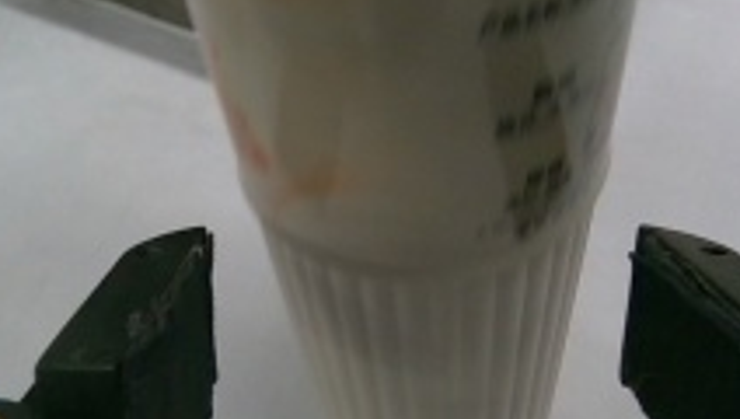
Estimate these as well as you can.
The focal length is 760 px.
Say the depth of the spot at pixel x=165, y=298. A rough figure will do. roughly 0.08 m
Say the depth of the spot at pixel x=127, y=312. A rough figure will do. roughly 0.08 m
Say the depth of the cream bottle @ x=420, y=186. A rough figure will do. roughly 0.10 m
